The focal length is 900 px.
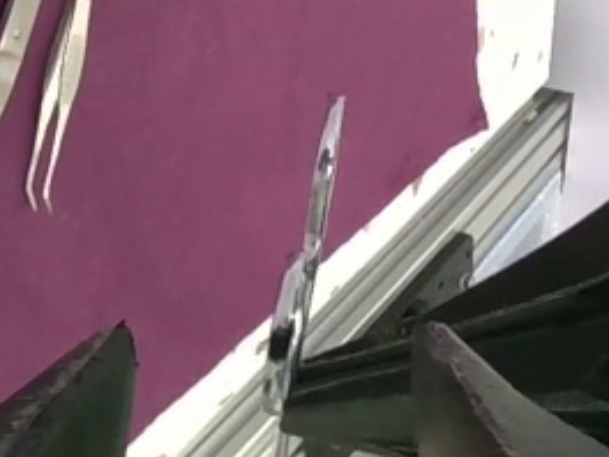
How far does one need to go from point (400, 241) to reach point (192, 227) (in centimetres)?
21.8

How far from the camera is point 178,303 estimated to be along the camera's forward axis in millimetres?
386

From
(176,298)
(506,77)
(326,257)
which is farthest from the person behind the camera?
(506,77)

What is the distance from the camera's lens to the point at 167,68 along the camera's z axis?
33.6 centimetres

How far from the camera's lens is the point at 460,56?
0.554 meters

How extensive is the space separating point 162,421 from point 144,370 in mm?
40

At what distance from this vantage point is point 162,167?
351 mm

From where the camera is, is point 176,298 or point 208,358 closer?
point 176,298

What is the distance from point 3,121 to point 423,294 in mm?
374

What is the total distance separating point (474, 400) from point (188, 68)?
10.32 inches

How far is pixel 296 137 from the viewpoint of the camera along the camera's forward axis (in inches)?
16.70

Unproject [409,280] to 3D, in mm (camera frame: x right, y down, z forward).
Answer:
(69, 33, 591)

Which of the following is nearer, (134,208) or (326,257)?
(134,208)

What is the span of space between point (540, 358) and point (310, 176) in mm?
279

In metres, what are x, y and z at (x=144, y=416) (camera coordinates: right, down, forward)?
(-0.068, 0.080, 0.389)

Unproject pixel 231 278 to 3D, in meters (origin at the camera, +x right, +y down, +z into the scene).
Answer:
(-0.033, 0.022, 0.414)

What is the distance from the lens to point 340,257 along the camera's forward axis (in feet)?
1.650

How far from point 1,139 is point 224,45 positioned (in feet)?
0.359

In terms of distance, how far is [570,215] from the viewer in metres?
0.818

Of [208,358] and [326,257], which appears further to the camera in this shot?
[326,257]

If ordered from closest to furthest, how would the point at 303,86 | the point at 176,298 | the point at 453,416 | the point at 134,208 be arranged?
the point at 453,416 < the point at 134,208 < the point at 176,298 < the point at 303,86

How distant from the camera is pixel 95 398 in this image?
0.400 feet

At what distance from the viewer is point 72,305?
0.333 m
